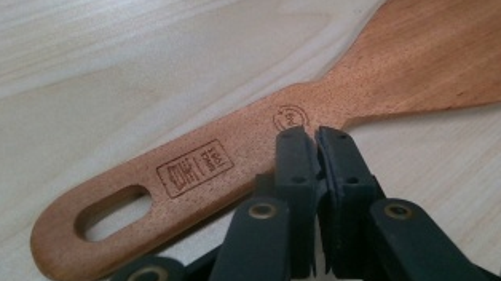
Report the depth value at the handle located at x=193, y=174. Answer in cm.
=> Estimated at 10.0 centimetres.
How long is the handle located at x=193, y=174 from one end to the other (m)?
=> That's around 0.090 metres.
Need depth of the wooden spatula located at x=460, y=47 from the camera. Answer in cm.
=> Somewhere near 14.4 centimetres.
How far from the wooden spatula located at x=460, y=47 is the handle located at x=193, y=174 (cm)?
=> About 12.0 centimetres apart.
